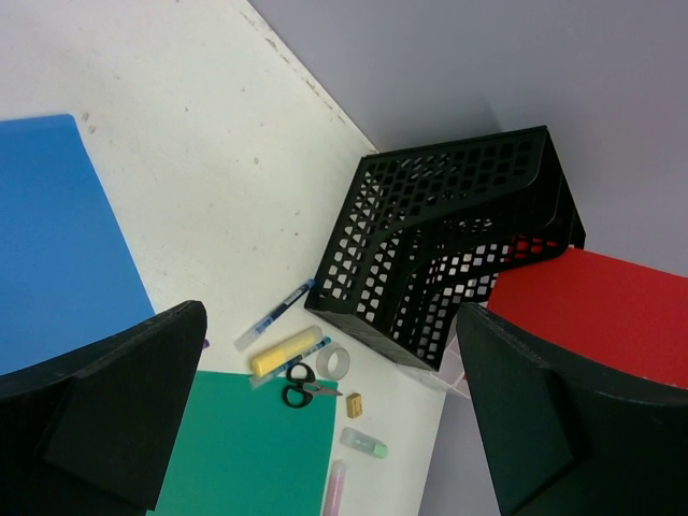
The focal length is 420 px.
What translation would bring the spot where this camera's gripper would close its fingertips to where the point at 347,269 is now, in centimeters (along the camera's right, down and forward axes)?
(0.7, -0.8, 44.1)

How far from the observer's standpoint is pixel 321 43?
1.698ft

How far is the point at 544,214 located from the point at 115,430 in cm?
52.6

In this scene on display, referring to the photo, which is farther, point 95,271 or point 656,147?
point 656,147

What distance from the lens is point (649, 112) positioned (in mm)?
467

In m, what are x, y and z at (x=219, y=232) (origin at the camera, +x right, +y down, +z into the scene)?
(-0.142, -0.034, 0.470)

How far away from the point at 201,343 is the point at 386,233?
1.354ft

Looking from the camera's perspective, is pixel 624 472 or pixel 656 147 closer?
pixel 624 472

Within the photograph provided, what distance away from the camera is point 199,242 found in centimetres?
45.0

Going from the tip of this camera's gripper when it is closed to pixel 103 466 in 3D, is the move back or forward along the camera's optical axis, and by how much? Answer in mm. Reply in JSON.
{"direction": "back", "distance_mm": 61}

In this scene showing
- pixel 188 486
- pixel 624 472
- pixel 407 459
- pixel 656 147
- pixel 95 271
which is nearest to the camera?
pixel 624 472

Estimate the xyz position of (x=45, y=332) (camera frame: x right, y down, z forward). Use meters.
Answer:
(-0.246, 0.056, 0.339)

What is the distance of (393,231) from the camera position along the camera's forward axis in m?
0.537

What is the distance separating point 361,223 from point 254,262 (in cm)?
17.5

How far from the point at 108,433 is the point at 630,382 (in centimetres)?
10.6

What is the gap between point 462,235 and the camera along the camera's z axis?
22.88 inches

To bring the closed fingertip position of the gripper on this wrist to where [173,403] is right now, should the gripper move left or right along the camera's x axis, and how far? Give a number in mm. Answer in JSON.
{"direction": "left", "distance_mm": 45}

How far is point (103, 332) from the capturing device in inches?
14.58

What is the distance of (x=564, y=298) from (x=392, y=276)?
23.7 centimetres

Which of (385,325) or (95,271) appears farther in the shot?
(385,325)

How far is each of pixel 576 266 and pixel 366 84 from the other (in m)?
0.380

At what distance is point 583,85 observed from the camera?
46.2cm

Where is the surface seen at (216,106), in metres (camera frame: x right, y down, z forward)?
(-0.144, -0.173, 0.463)

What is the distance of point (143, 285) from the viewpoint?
0.404 m

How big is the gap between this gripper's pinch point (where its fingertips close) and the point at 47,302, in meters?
0.307

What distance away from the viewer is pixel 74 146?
1.170 feet

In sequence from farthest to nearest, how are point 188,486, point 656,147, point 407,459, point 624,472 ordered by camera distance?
point 407,459 > point 656,147 > point 188,486 > point 624,472
